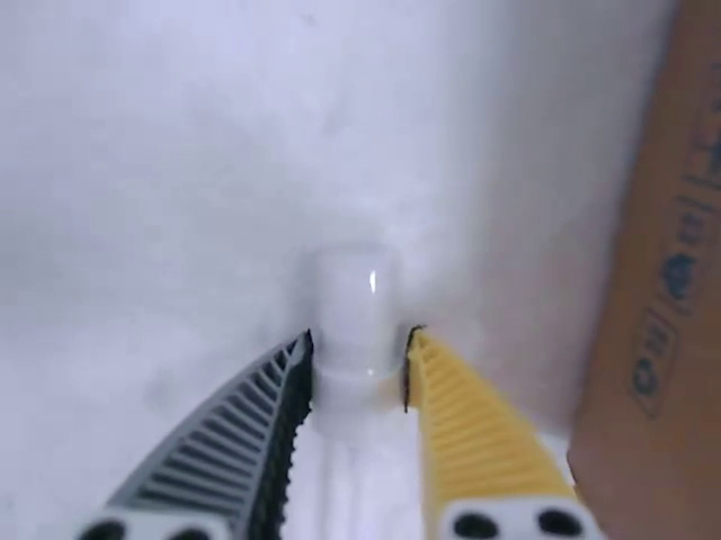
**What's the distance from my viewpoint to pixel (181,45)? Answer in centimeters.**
10

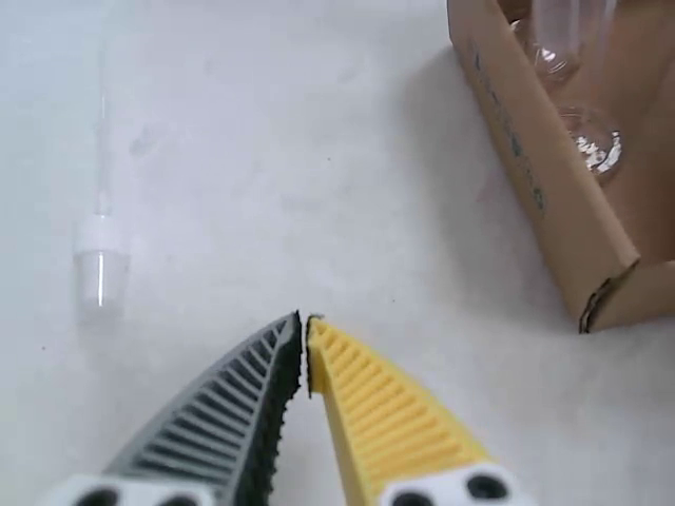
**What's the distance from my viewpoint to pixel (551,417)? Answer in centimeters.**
18

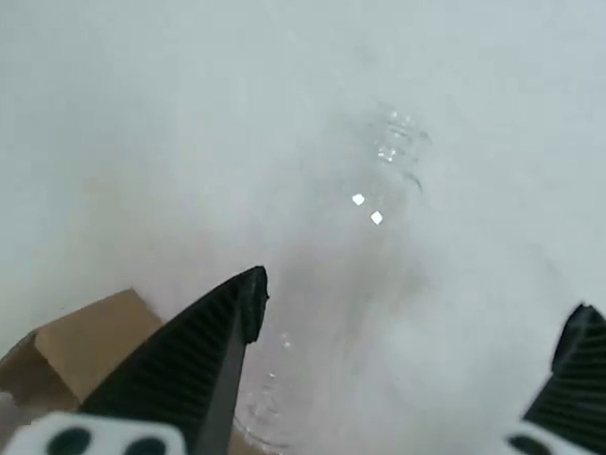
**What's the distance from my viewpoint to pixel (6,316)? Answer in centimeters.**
24

